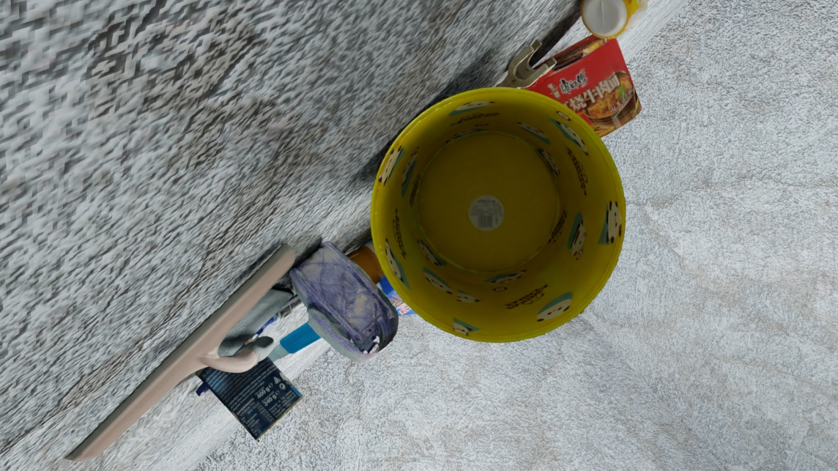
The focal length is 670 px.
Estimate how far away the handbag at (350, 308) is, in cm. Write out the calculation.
Opposite edges: (305, 259), (381, 350)
Physical size parallel to the image plane ≈ 13.8 cm
Size in the image = √((381 − 305)² + (350 − 259)²) = 119 px
Depth = focal length × physical size ÷ size in the image = 670 × 13.8 ÷ 119 = 77.7 cm
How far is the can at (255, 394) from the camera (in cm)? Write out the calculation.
Opposite edges: (204, 368), (265, 432)
Physical size parallel to the image plane ≈ 10.9 cm
Size in the image = √((265 − 204)² + (432 − 368)²) = 88 px
Depth = focal length × physical size ÷ size in the image = 670 × 10.9 ÷ 88 = 83.0 cm
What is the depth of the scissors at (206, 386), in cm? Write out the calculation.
Opposite edges: (196, 394), (277, 319)
Physical size parallel to the image plane ≈ 15.3 cm
Size in the image = √((277 − 196)² + (394 − 319)²) = 110 px
Depth = focal length × physical size ÷ size in the image = 670 × 15.3 ÷ 110 = 93.2 cm
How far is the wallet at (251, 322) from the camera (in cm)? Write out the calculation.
Opposite edges: (221, 355), (286, 290)
Physical size parallel to the image plane ≈ 10.0 cm
Size in the image = √((286 − 221)² + (355 − 290)²) = 92 px
Depth = focal length × physical size ÷ size in the image = 670 × 10.0 ÷ 92 = 72.8 cm
